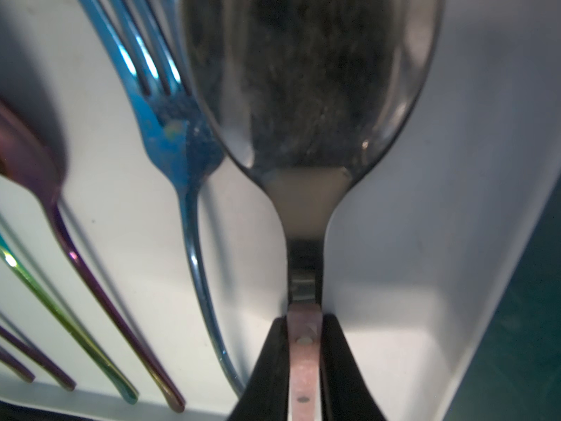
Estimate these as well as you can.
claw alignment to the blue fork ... 36 millimeters to the left, 72 millimeters up
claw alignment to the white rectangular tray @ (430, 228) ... 34 millimeters to the right, 52 millimeters up
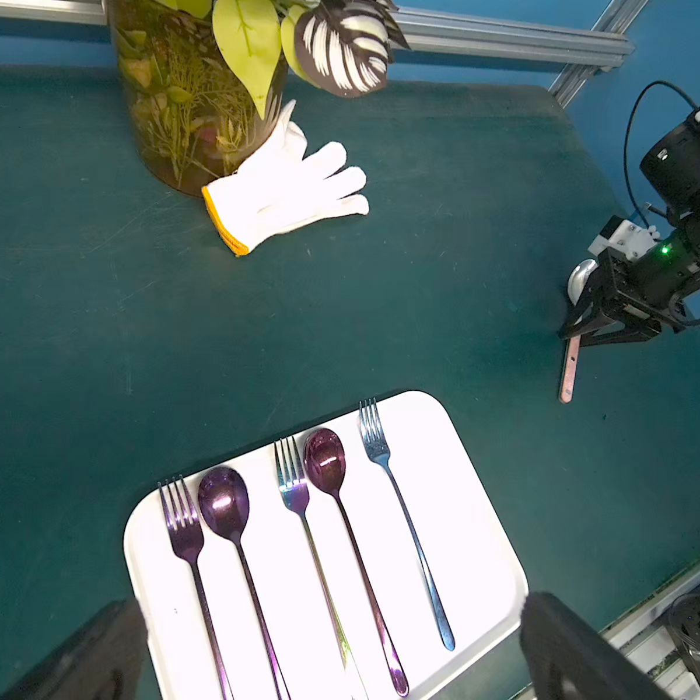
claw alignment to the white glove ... 56 millimeters to the left, 62 millimeters up
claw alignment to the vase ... 118 millimeters to the left, 118 millimeters up
